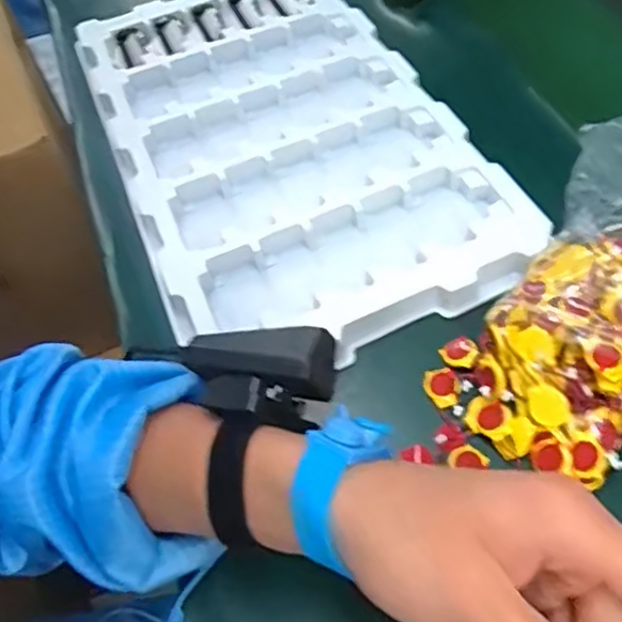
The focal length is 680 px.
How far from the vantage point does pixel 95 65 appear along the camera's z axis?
58.3 cm

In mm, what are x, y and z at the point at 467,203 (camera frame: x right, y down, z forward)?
(110, -76, 466)

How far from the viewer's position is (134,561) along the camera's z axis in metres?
0.334

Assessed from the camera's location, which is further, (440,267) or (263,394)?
(440,267)

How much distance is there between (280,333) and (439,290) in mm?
133

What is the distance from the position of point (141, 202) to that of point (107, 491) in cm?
24.7

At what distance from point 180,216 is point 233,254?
0.232ft

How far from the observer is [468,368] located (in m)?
0.396

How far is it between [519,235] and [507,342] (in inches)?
3.24

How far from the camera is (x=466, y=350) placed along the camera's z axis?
15.94 inches

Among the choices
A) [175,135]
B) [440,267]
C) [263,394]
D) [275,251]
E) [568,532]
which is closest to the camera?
[568,532]

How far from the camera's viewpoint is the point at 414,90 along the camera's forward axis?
20.02 inches

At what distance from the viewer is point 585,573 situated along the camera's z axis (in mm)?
231

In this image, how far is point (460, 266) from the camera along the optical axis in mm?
418

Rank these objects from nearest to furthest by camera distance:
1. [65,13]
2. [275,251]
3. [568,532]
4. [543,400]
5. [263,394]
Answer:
1. [568,532]
2. [263,394]
3. [543,400]
4. [275,251]
5. [65,13]

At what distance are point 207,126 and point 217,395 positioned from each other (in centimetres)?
30.5

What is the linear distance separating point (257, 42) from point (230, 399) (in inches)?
15.59

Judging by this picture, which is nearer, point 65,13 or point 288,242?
point 288,242

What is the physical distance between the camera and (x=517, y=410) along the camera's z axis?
37.5 cm

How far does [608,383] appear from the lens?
1.177 feet

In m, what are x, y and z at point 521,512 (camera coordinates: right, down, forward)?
(0.070, 0.066, 0.231)

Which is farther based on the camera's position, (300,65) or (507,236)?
(300,65)

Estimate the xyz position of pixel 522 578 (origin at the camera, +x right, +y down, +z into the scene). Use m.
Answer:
(0.071, 0.089, 0.235)
